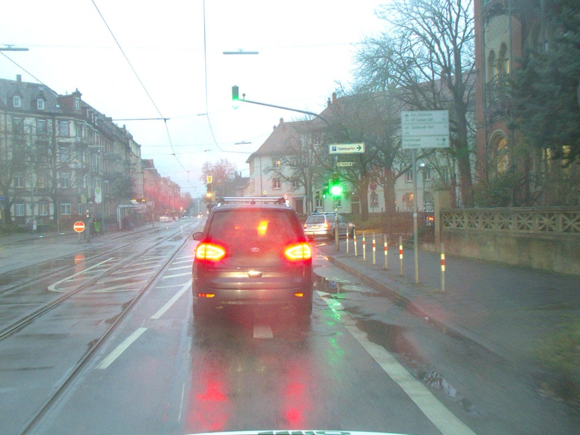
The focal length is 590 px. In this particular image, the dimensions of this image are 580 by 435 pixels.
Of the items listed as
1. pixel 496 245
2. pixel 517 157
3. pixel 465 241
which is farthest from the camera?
pixel 517 157

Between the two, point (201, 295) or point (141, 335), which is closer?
point (141, 335)

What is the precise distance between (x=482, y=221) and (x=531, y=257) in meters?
2.62

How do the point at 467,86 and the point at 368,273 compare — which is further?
the point at 467,86

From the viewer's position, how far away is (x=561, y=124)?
231 inches

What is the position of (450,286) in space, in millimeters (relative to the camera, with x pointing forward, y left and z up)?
(11565, -3142, -1289)

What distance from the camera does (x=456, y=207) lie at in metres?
20.4

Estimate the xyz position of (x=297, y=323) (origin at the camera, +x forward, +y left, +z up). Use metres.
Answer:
(8.18, -0.10, -1.41)

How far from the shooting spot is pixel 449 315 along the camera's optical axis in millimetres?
9183

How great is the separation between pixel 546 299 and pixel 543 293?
59 cm

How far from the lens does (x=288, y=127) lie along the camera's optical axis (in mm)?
24289

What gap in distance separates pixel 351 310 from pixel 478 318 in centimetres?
202

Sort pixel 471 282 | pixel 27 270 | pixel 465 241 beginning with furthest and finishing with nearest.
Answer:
pixel 27 270
pixel 465 241
pixel 471 282

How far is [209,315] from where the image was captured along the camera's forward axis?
7960 millimetres

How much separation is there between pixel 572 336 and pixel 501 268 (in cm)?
808

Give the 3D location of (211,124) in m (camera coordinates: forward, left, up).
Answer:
(36.13, 4.86, 5.46)

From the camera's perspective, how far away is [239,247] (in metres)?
8.00

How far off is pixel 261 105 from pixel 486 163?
963 centimetres

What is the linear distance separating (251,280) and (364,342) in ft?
5.61

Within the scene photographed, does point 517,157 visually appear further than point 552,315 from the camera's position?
Yes

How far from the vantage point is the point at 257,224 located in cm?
819

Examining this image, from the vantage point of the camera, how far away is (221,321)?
8.17 m

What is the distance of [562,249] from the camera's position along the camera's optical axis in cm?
1285
